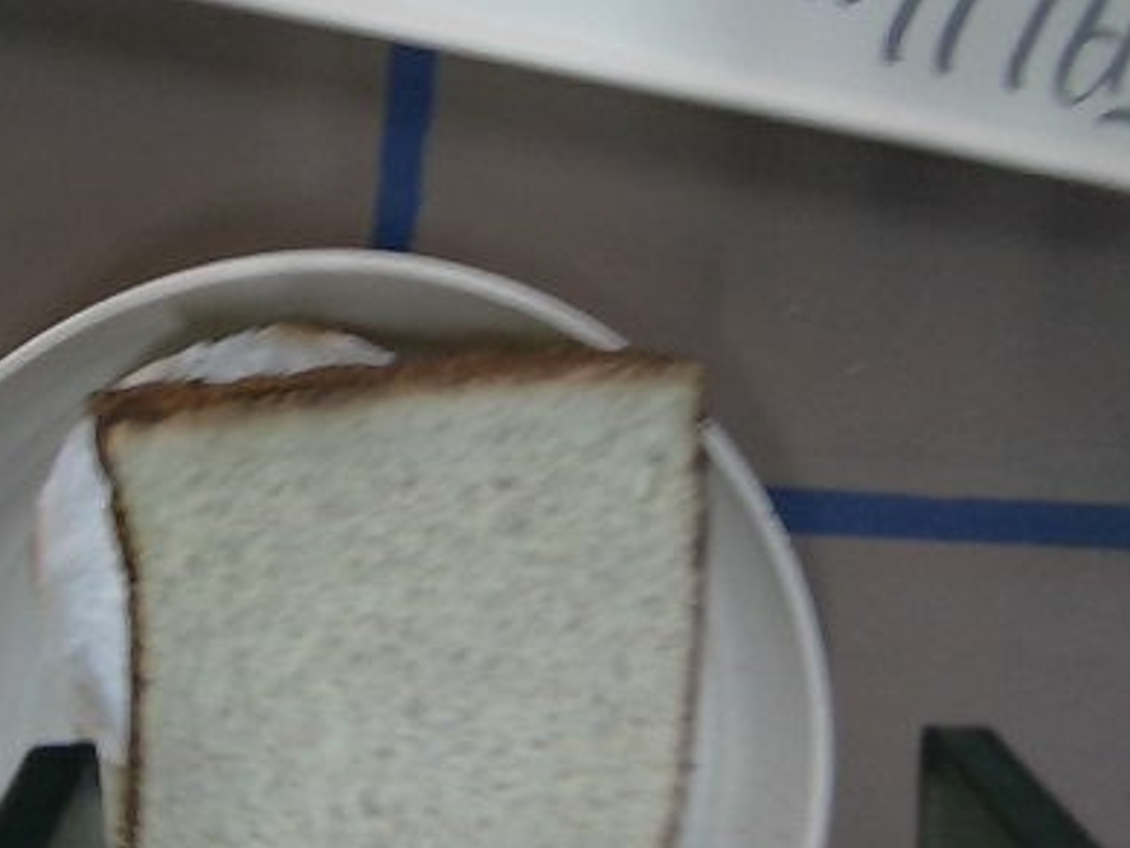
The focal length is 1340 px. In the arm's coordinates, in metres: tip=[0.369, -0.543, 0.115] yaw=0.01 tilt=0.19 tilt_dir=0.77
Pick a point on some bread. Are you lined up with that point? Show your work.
Bread: at (416, 573)
Going straight down, the gripper lands at: (417, 637)
Error right in the image ≈ 0.000 m
Error up in the image ≈ 0.011 m
Image right, in the arm's axes = (cos(yaw), sin(yaw)) = (cos(0.01), sin(0.01)) = (1.000, 0.010)
Image up, in the arm's axes = (-sin(yaw), cos(yaw)) = (-0.010, 1.000)
Move = error right × image right + error up × image up = 0.000 × (1.000, 0.010) + 0.011 × (-0.010, 1.000) = (0.000, 0.011) m
Target = tip + move = (0.369, -0.543) + (0.000, 0.011) = (0.369, -0.532) m
Length of the move = √(0.000² + 0.011²) = 0.011 m
Lined up (within 0.02 m)? 0.011 < 0.02, so yes
